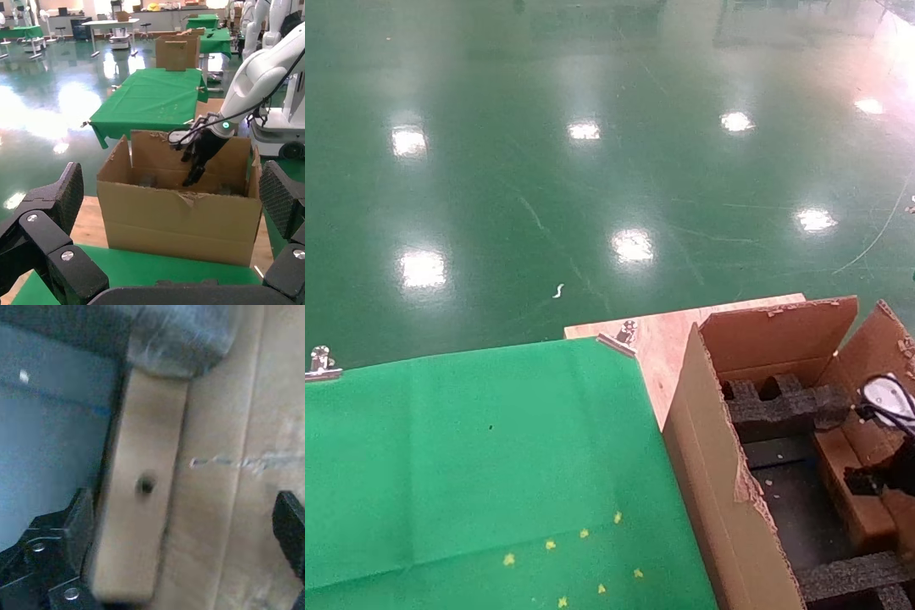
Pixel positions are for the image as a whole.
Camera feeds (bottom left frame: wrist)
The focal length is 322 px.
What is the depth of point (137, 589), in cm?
27.5
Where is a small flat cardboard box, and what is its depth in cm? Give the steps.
Location: (139, 517)
Edges: (106, 483), (169, 493)
Apparent span = √((169 − 106)² + (493 − 483)²) = 64 px
Physical span ≈ 5.4 cm
Distance from the camera = focal length × physical span / apparent span = 322 × 5.4 / 64 = 27.2 cm
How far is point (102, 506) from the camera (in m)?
0.27
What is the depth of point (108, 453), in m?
0.28
